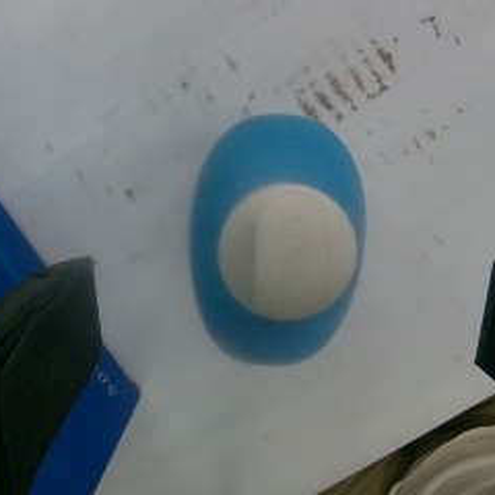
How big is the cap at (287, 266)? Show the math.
Real span ≈ 3.2 cm
Opposite edges: (287, 184), (287, 320)
Span in the image = 320 - 184 = 136 px
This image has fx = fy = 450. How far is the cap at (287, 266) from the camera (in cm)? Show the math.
Depth = focal length · real span / span in the image = 450 · 3.2 / 136 = 10.6 cm
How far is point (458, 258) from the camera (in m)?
0.300
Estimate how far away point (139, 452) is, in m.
0.325
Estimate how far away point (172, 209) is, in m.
0.291
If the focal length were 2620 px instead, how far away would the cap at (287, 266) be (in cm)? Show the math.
Depth = focal length · real span / span in the image = 2620 · 3.2 / 136 = 61.6 cm
